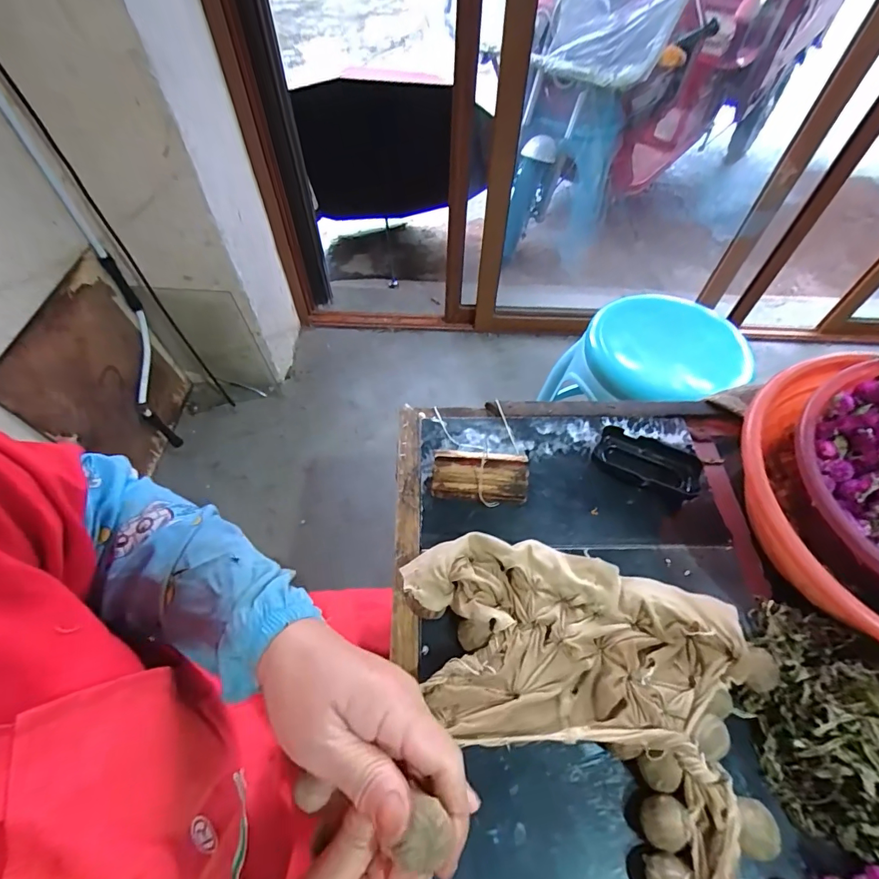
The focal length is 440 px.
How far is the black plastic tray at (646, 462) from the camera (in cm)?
48.3
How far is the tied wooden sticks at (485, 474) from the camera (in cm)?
45.5
